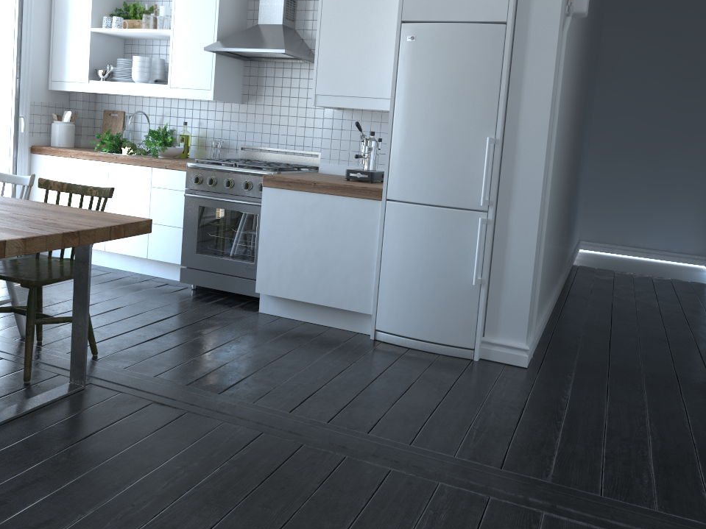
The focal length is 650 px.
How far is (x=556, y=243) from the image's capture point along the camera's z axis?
4.70 metres

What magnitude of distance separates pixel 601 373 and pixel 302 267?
5.78ft

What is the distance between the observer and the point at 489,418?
2.88m

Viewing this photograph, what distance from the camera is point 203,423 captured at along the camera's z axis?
2.61m

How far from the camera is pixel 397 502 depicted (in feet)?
7.18

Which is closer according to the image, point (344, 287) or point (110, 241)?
point (344, 287)

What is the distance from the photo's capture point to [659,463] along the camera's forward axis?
2.60 m

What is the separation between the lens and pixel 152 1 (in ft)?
16.5

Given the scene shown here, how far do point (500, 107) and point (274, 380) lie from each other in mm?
1784

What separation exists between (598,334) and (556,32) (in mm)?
2043

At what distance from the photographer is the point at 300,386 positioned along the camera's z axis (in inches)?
120

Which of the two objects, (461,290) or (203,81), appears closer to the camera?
(461,290)

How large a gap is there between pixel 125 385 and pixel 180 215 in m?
1.95

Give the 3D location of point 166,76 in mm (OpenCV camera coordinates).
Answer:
(-1502, -1508, 5089)

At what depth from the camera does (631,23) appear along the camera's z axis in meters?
7.31

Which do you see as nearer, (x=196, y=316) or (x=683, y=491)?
(x=683, y=491)

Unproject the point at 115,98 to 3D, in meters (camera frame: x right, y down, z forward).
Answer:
(-1.99, -1.38, 5.31)

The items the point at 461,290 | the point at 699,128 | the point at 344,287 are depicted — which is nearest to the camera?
the point at 461,290

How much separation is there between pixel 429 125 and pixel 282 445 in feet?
6.06

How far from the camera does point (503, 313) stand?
3.57 m

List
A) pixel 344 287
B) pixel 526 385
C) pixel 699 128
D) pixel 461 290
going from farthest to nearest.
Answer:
1. pixel 699 128
2. pixel 344 287
3. pixel 461 290
4. pixel 526 385

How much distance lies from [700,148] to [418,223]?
527cm

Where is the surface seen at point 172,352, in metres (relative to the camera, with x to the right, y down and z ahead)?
(-0.91, 0.44, 3.34)
